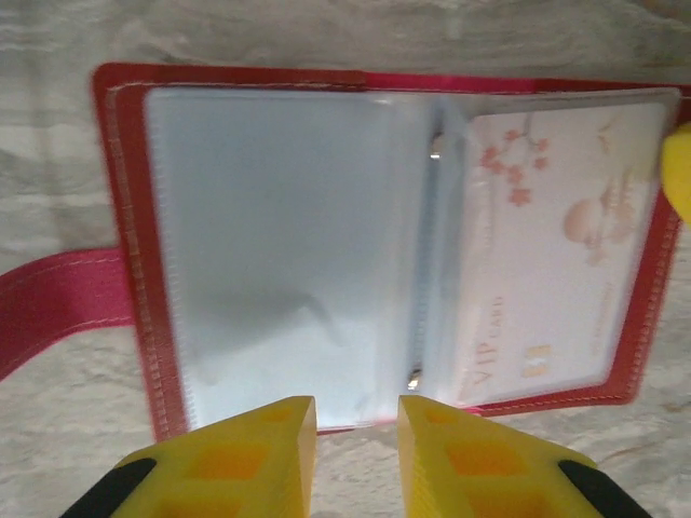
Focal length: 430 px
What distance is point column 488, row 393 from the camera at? 13.3 centimetres
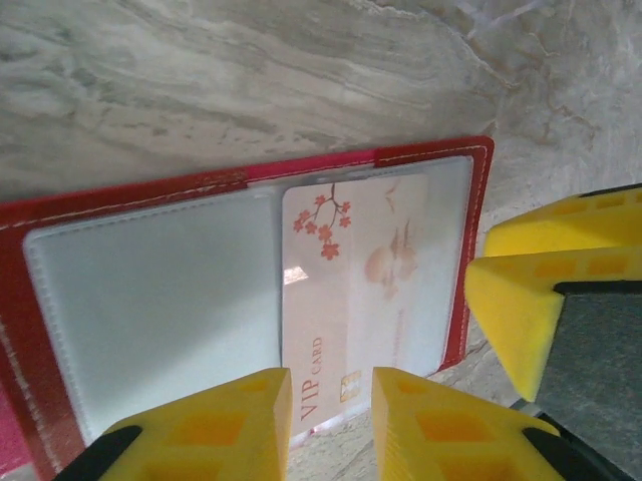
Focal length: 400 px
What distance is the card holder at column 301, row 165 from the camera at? 11.0 centimetres
